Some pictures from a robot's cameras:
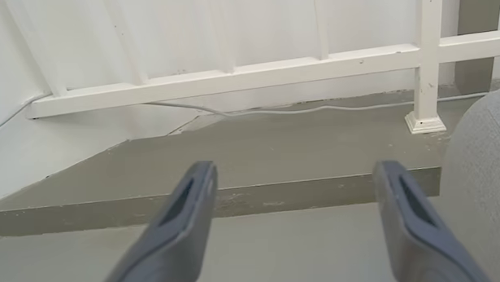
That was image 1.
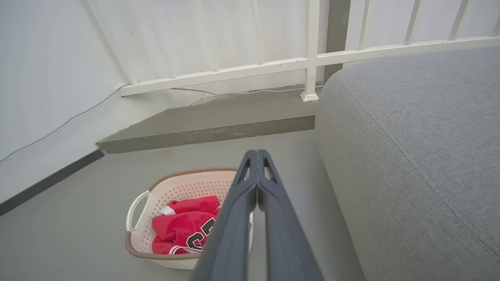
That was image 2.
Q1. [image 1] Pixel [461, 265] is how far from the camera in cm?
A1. Approximately 7.1 cm

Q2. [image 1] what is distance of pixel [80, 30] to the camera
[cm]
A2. Approximately 93.4 cm

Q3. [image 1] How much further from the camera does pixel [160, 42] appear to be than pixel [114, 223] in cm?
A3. Approximately 16.0 cm

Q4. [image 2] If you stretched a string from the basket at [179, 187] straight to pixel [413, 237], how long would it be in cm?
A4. Approximately 53.2 cm

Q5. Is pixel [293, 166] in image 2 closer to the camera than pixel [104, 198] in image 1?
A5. Yes

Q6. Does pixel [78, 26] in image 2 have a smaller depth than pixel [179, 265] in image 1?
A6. No

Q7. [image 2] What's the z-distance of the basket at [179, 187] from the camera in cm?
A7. Approximately 56.5 cm

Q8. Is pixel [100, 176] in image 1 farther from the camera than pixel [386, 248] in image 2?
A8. Yes

